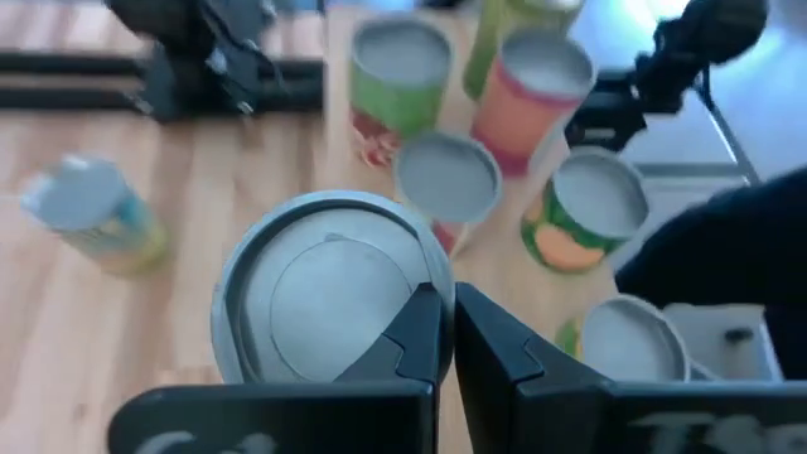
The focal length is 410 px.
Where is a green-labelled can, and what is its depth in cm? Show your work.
Location: (401, 48)
Edges: (351, 90), (443, 94)
Span in pixels = sqrt((443 - 351)^2 + (94 - 90)^2) = 92 px
True span ≈ 5.5 cm
Depth = focal length * true span / span in pixels = 410 * 5.5 / 92 = 24.5 cm
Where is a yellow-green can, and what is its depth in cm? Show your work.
Location: (80, 197)
Edges: (74, 246), (127, 184)
Span in pixels = sqrt((127 - 74)^2 + (246 - 184)^2) = 82 px
True span ≈ 6.5 cm
Depth = focal length * true span / span in pixels = 410 * 6.5 / 82 = 32.5 cm
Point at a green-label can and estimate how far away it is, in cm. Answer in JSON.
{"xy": [550, 18], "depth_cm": 26.0}
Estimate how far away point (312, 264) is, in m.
0.123
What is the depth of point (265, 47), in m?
0.532
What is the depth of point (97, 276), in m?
0.378
